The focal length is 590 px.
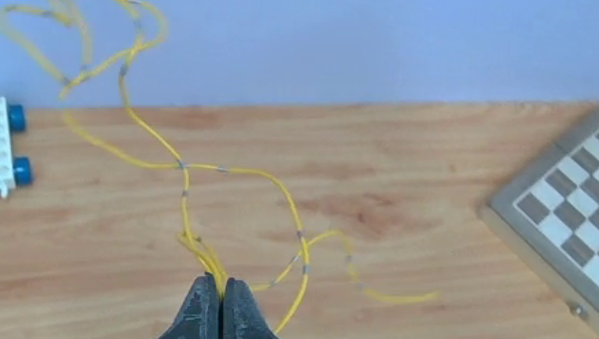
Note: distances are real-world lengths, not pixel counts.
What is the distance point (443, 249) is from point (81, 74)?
0.413 metres

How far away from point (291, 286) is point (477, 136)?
0.326m

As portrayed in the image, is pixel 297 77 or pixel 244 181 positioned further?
pixel 297 77

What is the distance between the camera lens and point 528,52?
0.726 m

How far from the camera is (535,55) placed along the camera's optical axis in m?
0.733

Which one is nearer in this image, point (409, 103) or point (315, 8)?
point (315, 8)

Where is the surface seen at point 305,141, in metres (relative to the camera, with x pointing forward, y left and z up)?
(0.671, -0.005, 0.030)

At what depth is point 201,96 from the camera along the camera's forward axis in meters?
0.645

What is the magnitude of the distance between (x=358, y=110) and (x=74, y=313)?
1.316 feet

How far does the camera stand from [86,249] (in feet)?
1.717

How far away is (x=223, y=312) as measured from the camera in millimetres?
117

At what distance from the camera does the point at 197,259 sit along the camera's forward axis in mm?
546

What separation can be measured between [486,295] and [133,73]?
0.424 m

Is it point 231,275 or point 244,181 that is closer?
point 231,275

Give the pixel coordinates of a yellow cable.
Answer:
(125,95)

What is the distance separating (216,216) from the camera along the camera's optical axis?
0.583 metres

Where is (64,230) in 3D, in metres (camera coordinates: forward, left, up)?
(0.528, 0.219, -0.056)

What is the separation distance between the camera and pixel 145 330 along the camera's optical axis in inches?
19.53
